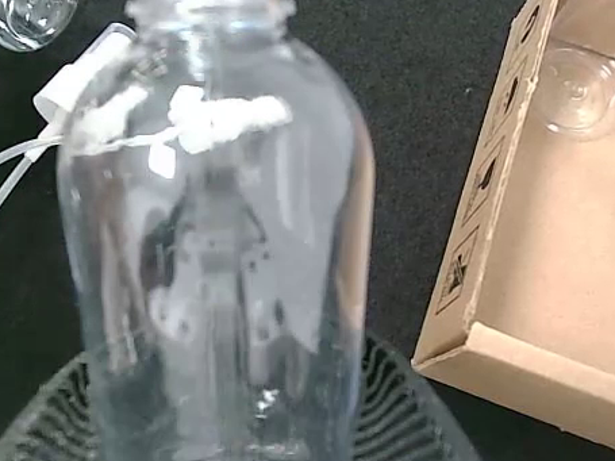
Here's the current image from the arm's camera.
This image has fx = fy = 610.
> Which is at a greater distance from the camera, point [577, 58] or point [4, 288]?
point [577, 58]
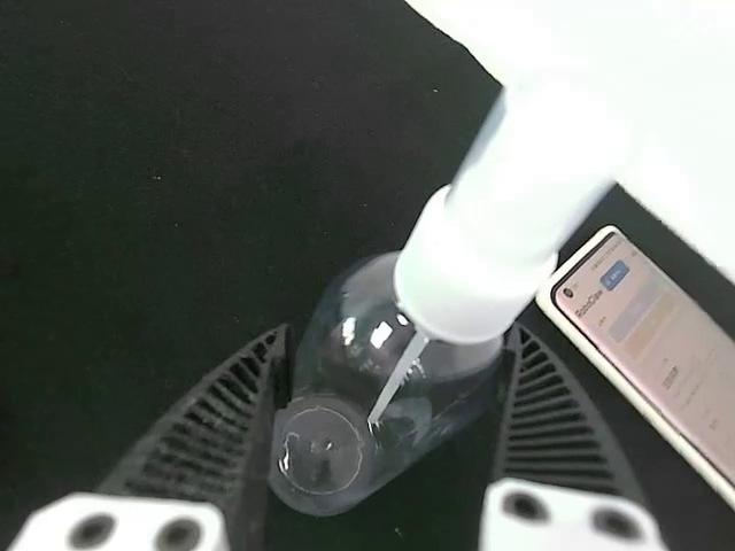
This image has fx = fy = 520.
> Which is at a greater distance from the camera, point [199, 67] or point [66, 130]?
point [199, 67]
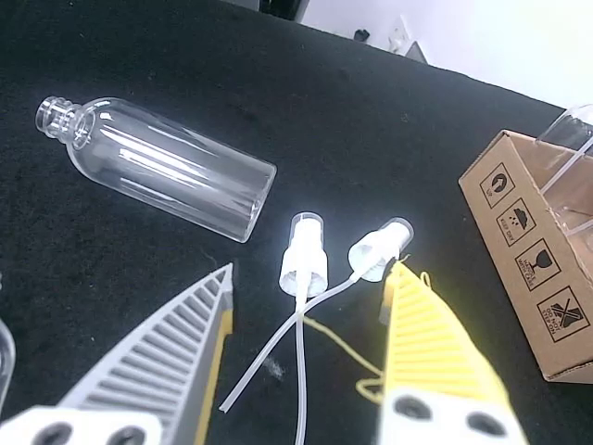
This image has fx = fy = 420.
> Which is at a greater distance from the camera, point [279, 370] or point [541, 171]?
point [541, 171]
